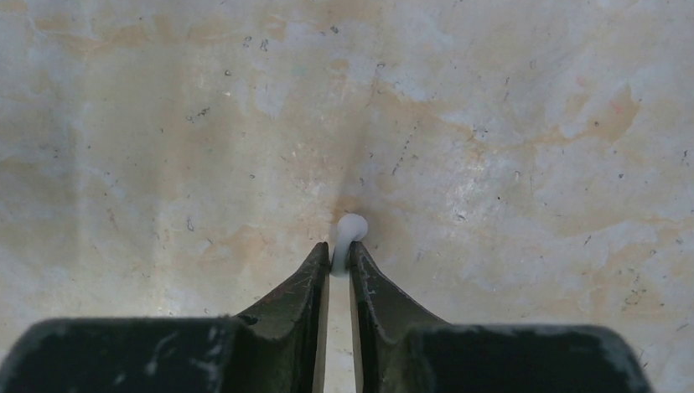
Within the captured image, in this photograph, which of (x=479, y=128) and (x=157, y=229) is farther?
(x=157, y=229)

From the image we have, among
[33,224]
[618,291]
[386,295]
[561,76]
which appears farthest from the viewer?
[33,224]

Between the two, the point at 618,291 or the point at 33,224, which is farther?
the point at 33,224

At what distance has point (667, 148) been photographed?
0.455 ft

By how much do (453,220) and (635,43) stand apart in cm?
9.2

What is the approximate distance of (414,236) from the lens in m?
0.160

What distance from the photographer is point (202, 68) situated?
0.488 ft

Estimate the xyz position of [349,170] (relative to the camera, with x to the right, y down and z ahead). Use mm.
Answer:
(1, -11, 154)

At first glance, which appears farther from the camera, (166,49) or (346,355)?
(346,355)

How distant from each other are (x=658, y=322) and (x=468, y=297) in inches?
3.33

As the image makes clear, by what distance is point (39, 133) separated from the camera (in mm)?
165

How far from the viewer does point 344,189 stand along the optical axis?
157 millimetres

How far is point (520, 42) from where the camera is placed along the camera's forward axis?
0.439 ft

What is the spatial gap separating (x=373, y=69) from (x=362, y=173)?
1.65 inches

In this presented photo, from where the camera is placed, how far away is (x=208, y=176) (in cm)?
16.2

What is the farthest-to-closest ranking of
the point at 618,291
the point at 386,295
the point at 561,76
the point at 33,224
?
the point at 33,224
the point at 618,291
the point at 561,76
the point at 386,295

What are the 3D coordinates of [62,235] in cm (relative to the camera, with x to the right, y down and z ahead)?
(-14.2, 2.0, 17.9)

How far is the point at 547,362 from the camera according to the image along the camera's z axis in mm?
32

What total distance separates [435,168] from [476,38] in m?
0.051

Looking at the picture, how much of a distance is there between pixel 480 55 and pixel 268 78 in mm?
83

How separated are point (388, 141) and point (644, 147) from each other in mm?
100

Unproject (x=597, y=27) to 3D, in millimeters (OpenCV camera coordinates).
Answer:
(91, -61, 130)

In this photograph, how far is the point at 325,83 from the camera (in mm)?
145
